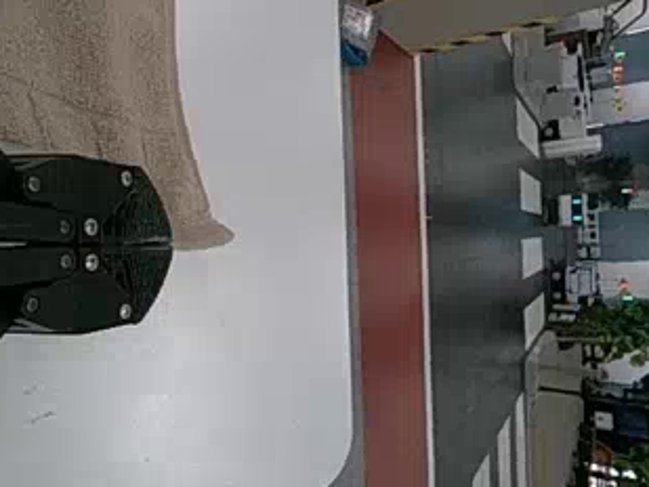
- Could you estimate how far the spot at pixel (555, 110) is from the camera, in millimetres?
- 7426 millimetres
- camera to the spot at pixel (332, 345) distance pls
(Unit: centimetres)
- 41.9 centimetres
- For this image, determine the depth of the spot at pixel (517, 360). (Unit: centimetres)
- 591.9 centimetres
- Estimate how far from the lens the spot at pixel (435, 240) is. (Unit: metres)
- 3.314 metres
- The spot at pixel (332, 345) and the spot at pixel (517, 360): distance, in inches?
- 244.5 inches
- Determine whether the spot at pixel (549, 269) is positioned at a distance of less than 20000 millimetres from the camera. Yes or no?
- yes
